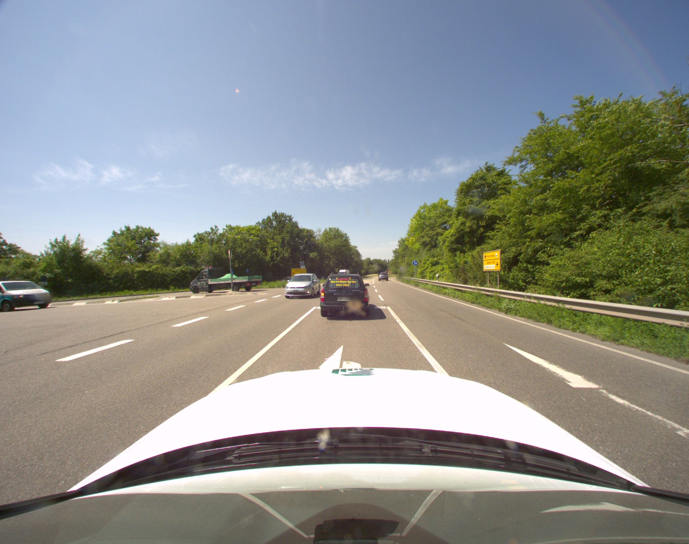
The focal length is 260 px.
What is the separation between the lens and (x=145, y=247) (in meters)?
39.7

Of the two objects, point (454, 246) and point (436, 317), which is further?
point (454, 246)

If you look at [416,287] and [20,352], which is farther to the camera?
[416,287]

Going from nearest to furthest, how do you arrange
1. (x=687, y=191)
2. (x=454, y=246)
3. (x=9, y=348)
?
(x=9, y=348), (x=687, y=191), (x=454, y=246)

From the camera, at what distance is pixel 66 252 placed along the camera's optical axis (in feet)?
102

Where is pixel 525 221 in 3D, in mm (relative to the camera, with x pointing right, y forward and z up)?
(8469, 12410, 2307)

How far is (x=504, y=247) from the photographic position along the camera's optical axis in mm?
14799

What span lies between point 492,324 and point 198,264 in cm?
4096

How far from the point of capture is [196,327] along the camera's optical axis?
722 cm

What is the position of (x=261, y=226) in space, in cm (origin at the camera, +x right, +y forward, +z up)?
(-1894, 5552, 927)

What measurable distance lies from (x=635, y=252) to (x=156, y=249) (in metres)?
55.1

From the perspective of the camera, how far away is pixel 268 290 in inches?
909

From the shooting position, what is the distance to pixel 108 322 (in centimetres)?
847

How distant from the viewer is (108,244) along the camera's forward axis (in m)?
35.4

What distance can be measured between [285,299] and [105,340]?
9.06 meters

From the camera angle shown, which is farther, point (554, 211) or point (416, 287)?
point (416, 287)

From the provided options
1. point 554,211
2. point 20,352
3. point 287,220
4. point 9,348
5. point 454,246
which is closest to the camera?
point 20,352

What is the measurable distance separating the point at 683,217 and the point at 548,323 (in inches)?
202

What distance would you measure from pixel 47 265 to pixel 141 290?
367 inches

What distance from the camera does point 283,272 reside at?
5166 cm

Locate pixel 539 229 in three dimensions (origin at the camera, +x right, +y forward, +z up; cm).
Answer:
(776, 1054, 164)

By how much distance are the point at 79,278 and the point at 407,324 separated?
4085 cm

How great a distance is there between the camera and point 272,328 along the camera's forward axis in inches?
277
